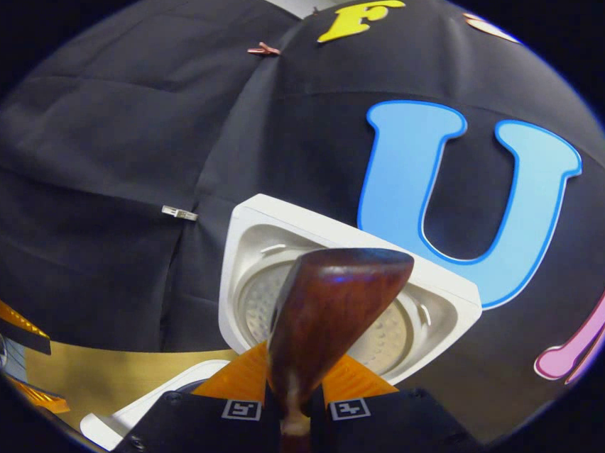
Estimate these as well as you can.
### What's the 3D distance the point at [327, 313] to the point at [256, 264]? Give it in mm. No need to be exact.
~121mm

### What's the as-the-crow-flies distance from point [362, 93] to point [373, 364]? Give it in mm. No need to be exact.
~449mm

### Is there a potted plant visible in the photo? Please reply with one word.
No

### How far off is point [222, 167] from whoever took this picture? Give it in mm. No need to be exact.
~605mm

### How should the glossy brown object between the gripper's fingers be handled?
Grip it firmly but gently.

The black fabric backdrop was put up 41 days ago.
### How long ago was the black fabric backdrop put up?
41 days ago

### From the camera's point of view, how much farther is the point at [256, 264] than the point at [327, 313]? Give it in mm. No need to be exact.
~112mm

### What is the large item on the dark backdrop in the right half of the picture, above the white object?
It is a light blue cut-out of the letter U.

